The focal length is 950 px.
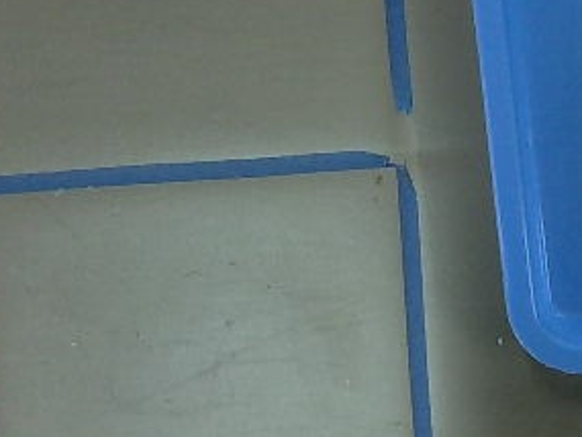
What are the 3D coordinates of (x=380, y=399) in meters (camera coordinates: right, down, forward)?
(0.049, 0.098, 0.512)

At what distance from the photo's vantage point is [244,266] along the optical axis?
51.9 centimetres

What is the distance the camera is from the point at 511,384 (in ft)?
1.64

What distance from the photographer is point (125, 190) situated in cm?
52.6

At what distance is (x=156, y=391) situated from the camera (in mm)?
533

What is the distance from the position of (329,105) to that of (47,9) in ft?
0.52

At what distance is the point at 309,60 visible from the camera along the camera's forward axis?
1.654ft

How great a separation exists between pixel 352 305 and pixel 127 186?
0.445ft

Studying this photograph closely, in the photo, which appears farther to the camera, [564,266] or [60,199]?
[60,199]

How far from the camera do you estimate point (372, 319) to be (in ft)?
1.67

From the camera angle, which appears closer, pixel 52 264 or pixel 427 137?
pixel 427 137

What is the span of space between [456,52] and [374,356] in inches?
6.64

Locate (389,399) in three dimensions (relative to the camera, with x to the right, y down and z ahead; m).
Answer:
(0.053, 0.098, 0.512)

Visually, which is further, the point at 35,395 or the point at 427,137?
the point at 35,395

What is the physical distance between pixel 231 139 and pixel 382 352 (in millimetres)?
140

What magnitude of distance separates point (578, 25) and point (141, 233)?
257 millimetres

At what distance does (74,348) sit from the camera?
538 millimetres

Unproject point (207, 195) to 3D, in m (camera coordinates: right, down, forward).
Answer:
(-0.044, -0.013, 0.519)

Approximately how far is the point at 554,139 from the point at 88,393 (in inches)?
11.30

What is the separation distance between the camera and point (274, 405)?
1.715ft

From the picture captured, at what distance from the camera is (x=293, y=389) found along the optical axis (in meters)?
0.52
